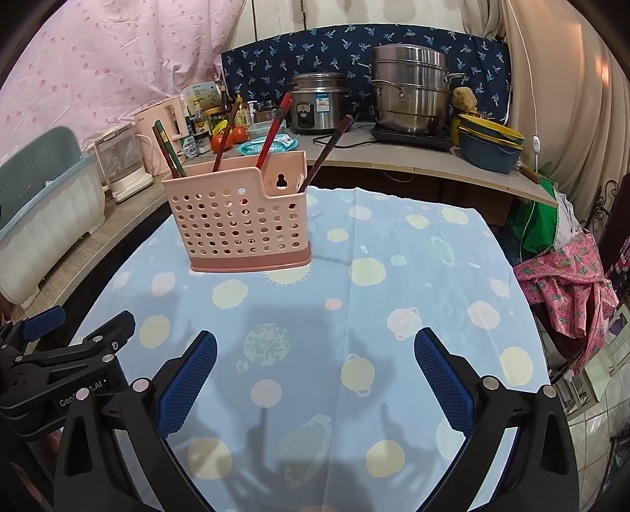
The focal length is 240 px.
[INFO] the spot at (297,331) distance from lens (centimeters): 25.9
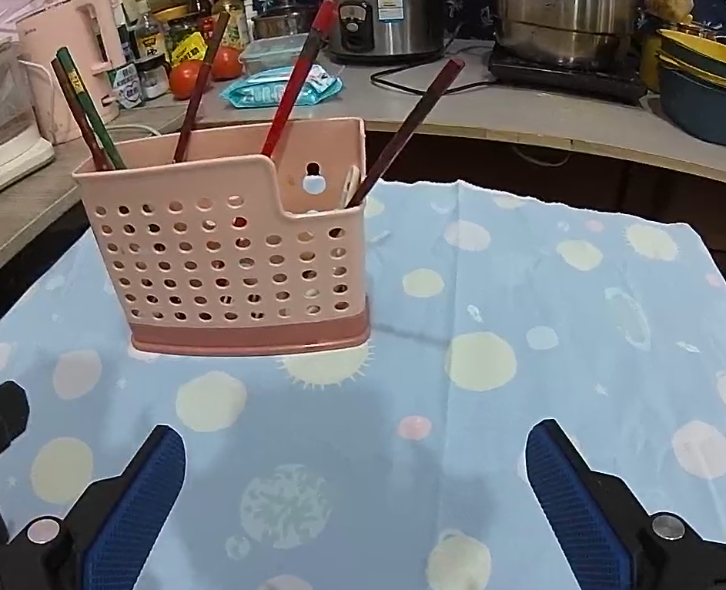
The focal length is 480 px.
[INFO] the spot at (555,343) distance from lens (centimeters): 32.6
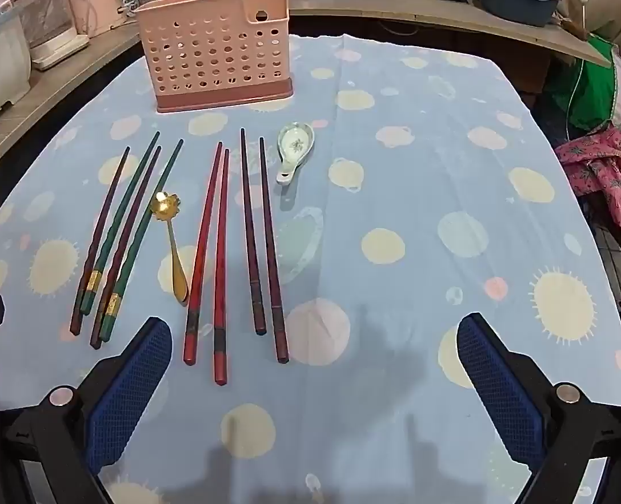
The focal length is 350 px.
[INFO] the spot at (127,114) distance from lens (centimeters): 42.0
